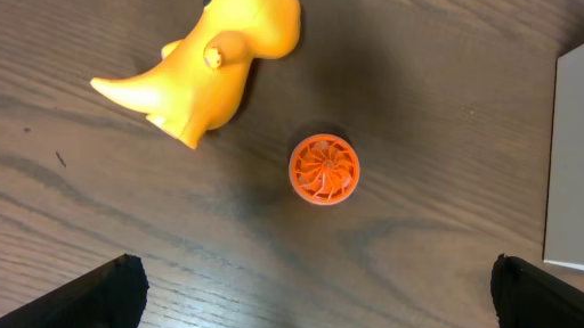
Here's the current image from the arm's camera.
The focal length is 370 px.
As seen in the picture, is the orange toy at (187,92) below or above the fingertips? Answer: above
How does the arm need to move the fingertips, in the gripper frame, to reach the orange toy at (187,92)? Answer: left 8.0cm, up 0.0cm and forward 15.0cm
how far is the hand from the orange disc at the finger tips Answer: 17.2cm
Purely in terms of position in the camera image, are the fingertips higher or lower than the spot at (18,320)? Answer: higher
